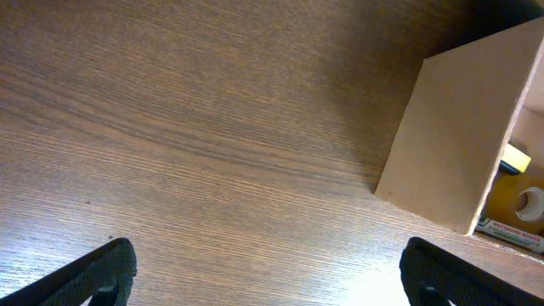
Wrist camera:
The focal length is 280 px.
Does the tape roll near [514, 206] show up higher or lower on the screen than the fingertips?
In the picture, the tape roll near [514, 206] appears higher than the fingertips.
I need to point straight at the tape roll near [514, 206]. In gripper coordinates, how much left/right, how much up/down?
In gripper coordinates, pointing the fingers straight at the tape roll near [514, 206] calls for a shift of 23.9 cm right and 9.3 cm down.
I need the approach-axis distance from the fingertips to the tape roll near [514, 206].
In the pointing direction, the distance still to close between the jaws and the tape roll near [514, 206] is 14.8 cm.
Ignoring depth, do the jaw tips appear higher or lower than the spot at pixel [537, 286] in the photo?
In the photo, the jaw tips appear higher than the spot at pixel [537, 286].
